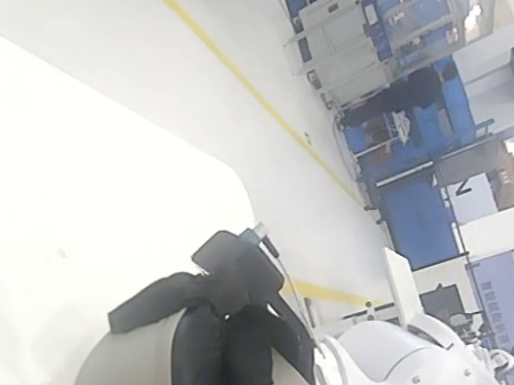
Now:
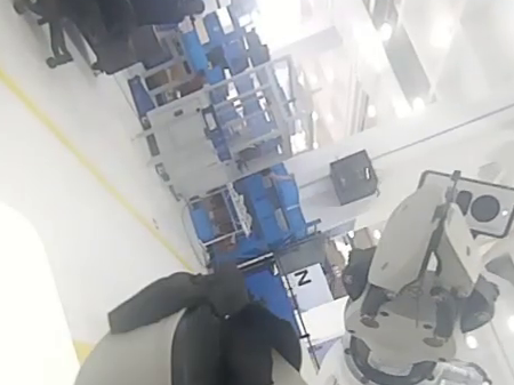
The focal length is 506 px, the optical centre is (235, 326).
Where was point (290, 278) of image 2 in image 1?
[449, 188]
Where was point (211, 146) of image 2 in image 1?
[370, 44]
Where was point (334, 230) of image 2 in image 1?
[508, 130]
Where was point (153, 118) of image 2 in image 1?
[306, 17]
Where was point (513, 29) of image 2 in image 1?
out of view
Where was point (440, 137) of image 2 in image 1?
out of view
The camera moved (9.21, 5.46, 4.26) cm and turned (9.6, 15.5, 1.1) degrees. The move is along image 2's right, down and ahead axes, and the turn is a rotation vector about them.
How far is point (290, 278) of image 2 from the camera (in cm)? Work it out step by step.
Same point in image 1: (449, 188)
Lens distortion: small
With the camera's turn undone = (449, 188) rotated by (-9.6, -15.5, -1.1) degrees = (295, 280)
Parallax in x = 295 - 290 = 5 px, too small to triangulate
Estimated depth ≈ 762.0 cm
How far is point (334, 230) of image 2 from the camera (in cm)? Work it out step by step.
Same point in image 1: (508, 130)
Lens distortion: small
With the camera's turn undone = (508, 130) rotated by (-9.6, -15.5, -1.1) degrees = (340, 233)
Parallax in x = 340 - 334 = 6 px, too small to triangulate
Estimated depth ≈ 742.5 cm
